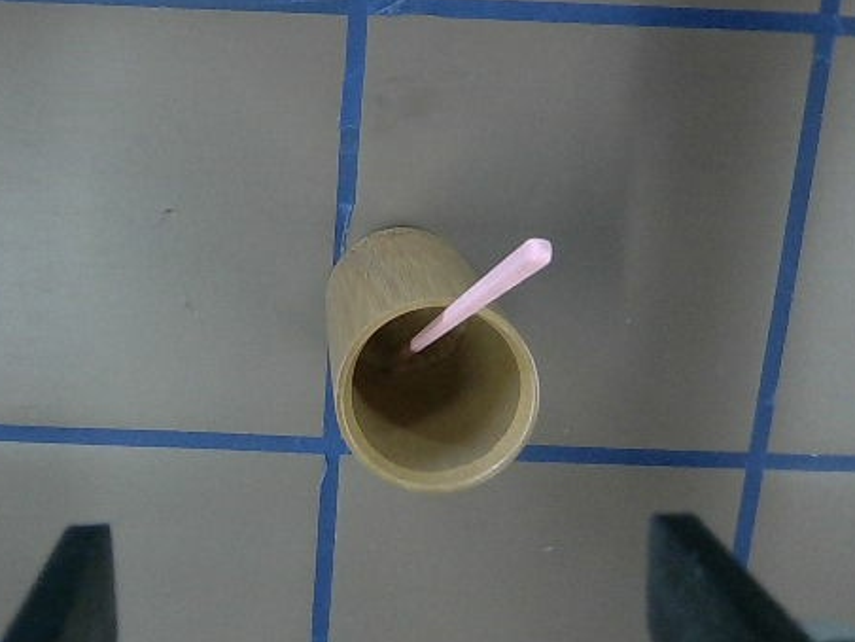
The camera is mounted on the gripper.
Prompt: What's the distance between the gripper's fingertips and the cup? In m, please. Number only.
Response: 0.251

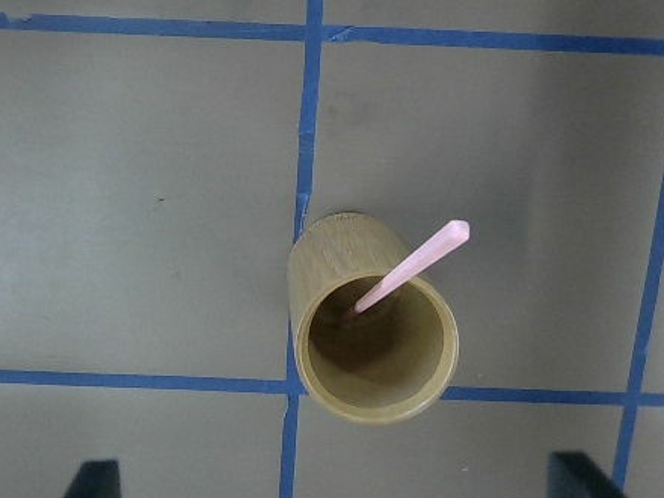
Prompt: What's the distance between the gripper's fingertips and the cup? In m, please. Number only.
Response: 0.245

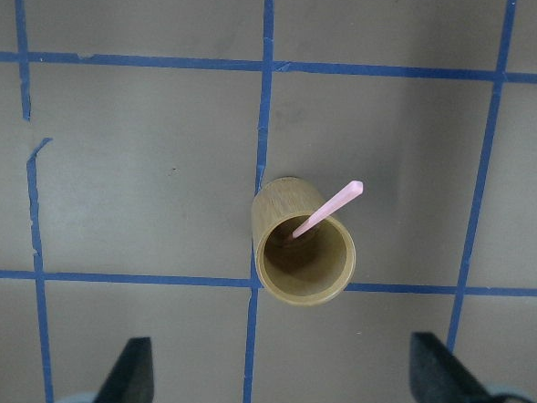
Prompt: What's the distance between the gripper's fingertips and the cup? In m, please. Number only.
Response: 0.241

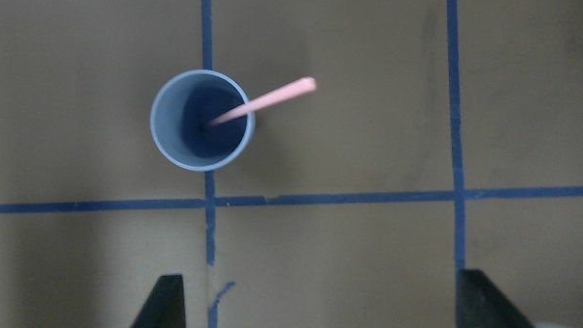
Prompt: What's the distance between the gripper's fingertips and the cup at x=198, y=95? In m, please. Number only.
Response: 0.285

